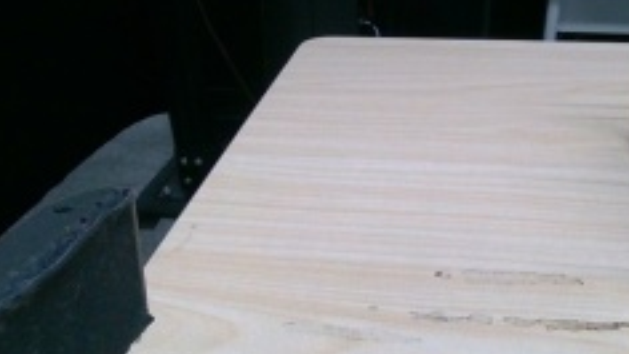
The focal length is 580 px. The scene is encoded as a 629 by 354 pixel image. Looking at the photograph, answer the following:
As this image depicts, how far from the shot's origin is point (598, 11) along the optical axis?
1581 mm

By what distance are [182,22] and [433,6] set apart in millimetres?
951

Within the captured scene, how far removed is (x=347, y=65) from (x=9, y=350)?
1.344 ft

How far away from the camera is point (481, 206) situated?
27.0cm

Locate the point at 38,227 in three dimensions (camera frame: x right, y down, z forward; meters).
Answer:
(-0.036, 0.007, 0.080)

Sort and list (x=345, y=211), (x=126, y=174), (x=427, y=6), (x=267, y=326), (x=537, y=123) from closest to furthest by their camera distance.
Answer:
(x=267, y=326) < (x=345, y=211) < (x=537, y=123) < (x=126, y=174) < (x=427, y=6)

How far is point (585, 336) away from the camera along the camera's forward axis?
0.195 meters

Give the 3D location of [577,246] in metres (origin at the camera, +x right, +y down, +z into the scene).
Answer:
(0.113, 0.030, 0.239)

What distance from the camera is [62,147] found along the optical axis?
4.459ft

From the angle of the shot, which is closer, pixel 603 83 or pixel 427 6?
pixel 603 83

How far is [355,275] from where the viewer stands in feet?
0.770

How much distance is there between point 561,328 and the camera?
20.0 cm

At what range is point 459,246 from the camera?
24.6 cm

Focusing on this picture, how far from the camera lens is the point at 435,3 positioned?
1929 millimetres

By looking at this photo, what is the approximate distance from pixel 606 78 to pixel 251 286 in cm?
30.8

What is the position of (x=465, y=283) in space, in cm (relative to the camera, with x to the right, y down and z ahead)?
(6.0, 4.2, 22.5)

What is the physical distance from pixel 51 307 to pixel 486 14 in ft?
6.544

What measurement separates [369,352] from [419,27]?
1909 millimetres

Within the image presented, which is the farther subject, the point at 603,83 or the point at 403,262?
the point at 603,83

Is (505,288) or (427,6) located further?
(427,6)

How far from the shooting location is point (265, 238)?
0.263 meters

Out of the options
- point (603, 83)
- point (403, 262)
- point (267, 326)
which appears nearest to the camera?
point (267, 326)

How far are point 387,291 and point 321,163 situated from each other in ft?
0.359
